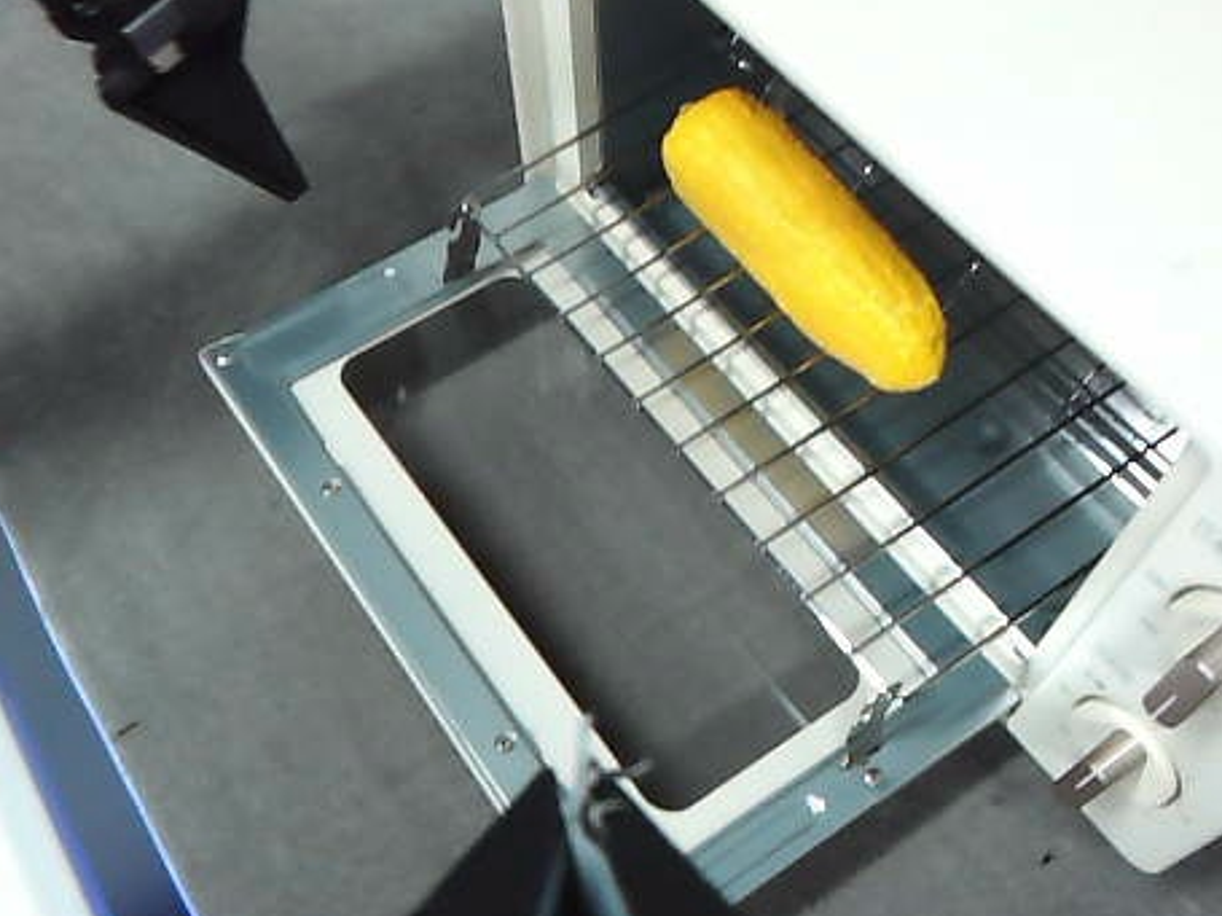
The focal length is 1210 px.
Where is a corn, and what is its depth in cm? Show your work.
Position in the image: (745, 173)
Edges: (685, 107), (934, 380)
Size in the image = √((934 - 685)² + (380 - 107)²) = 369 px
True size ≈ 13.2 cm
Depth = focal length · true size / size in the image = 1210 · 13.2 / 369 = 43.3 cm
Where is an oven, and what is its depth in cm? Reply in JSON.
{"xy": [726, 576], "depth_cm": 47.1}
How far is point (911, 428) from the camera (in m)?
0.467
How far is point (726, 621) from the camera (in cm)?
46.3
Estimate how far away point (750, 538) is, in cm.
47.5
